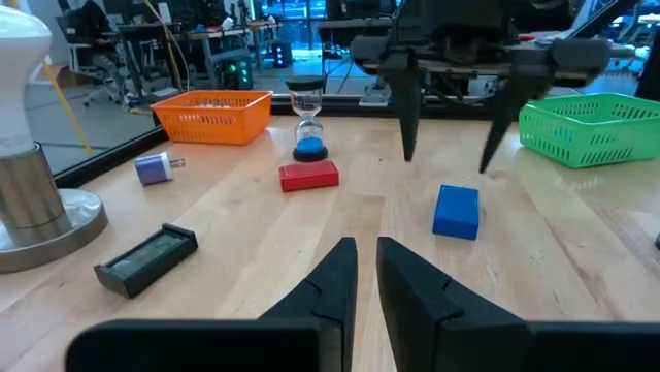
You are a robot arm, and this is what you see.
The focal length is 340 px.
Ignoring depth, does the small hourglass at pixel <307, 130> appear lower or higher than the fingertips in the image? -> higher
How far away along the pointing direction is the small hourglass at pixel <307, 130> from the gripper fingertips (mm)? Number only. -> 319
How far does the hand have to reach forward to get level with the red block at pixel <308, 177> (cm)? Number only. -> 23.7
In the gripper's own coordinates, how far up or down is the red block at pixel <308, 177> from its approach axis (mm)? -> down by 52
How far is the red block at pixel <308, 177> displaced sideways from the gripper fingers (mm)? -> left by 36
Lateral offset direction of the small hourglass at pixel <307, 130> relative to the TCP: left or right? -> left
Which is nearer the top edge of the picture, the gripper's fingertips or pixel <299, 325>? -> the gripper's fingertips
